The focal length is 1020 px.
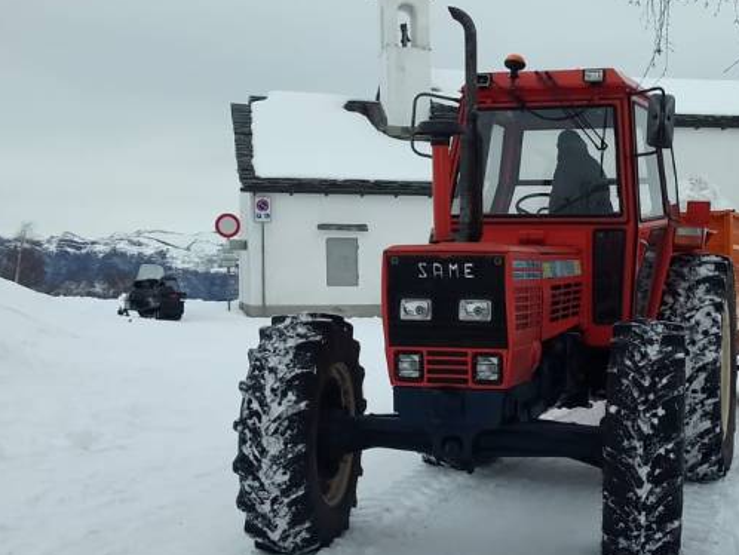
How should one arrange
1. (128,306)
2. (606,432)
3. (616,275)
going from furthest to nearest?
(128,306) > (616,275) > (606,432)

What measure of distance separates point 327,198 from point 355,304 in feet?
9.46

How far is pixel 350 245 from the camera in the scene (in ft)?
88.1

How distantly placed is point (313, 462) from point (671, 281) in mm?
2743

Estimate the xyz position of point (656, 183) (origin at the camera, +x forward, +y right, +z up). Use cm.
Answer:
(610, 176, 58)

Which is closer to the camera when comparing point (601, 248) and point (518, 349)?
point (518, 349)

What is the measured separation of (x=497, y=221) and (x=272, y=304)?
21.0 metres

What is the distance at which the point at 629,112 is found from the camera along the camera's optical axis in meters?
5.72

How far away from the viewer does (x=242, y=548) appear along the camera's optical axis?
528cm

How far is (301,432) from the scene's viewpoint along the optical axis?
16.2 feet

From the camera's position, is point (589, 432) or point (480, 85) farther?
point (480, 85)

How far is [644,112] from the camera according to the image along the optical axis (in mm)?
6102

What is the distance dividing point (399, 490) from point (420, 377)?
6.11ft

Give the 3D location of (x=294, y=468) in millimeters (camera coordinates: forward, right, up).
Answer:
(4921, -350, -908)

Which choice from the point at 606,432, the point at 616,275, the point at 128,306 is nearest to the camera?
the point at 606,432

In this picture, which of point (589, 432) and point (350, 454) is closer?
point (589, 432)

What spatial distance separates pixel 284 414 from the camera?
16.1 ft

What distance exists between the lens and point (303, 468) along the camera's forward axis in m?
4.94

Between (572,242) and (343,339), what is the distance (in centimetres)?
141

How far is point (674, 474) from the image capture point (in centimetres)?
446

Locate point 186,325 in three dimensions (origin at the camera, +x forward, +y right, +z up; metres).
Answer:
(20.99, -3.60, -0.97)

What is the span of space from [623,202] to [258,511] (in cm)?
257

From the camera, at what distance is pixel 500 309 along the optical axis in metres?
4.66
